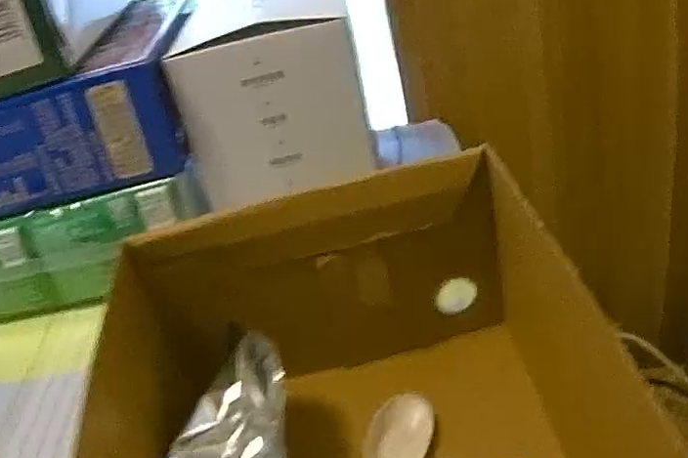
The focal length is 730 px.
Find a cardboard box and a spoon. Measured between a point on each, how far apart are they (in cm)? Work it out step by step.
Cardboard box: pixel (262, 66), depth ~ 48.6 cm
Spoon: pixel (398, 437), depth ~ 40.3 cm
Gap in the image plane ~ 25.2 cm
Depth gap = 48.6 - 40.3 = 8.3 cm
Distance = sqrt(gap in the image plane**2 + depth gap**2) = sqrt(25.2**2 + 8.3**2) = 26.5 cm
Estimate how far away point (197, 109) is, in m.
0.50
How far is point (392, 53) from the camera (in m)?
0.68
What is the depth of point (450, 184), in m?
0.39
